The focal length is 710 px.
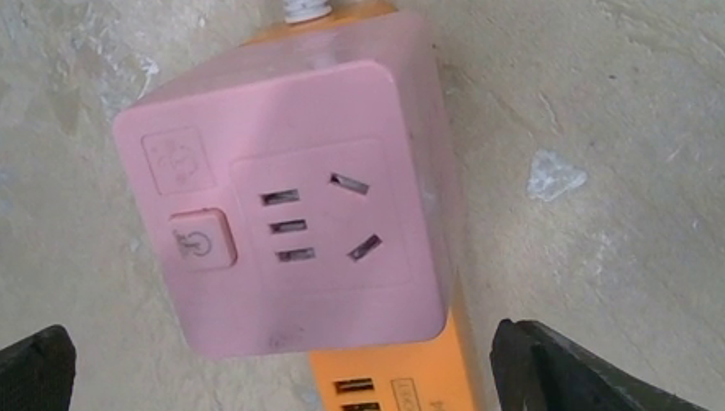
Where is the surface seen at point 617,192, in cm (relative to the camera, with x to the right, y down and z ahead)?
(7.9, -0.4, 22.0)

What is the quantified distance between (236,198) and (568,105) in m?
0.117

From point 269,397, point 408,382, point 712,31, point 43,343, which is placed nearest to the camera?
point 43,343

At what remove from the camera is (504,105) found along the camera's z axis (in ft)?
0.706

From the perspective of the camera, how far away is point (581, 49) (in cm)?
20.6

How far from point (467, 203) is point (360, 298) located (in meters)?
0.095

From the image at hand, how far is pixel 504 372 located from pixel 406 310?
24 millimetres

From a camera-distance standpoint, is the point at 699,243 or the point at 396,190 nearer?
the point at 396,190

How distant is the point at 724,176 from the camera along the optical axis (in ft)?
0.701

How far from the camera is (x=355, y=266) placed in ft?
0.460

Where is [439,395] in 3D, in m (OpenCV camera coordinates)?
(0.024, 0.060, 0.221)

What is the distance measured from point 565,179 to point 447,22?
61 mm

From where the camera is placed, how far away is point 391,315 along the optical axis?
144mm

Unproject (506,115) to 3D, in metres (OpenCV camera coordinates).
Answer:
(0.044, -0.027, 0.216)

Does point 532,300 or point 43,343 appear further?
point 532,300

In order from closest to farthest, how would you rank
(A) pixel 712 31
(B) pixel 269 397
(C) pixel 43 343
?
(C) pixel 43 343 < (A) pixel 712 31 < (B) pixel 269 397

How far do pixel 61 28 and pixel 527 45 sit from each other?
0.148 m

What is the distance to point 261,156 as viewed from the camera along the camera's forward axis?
5.28 inches

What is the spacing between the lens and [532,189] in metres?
0.224

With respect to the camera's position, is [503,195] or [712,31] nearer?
[712,31]

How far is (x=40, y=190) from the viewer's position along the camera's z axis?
0.824ft

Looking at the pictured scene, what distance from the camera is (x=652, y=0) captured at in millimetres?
198

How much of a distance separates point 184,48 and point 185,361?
4.80 inches
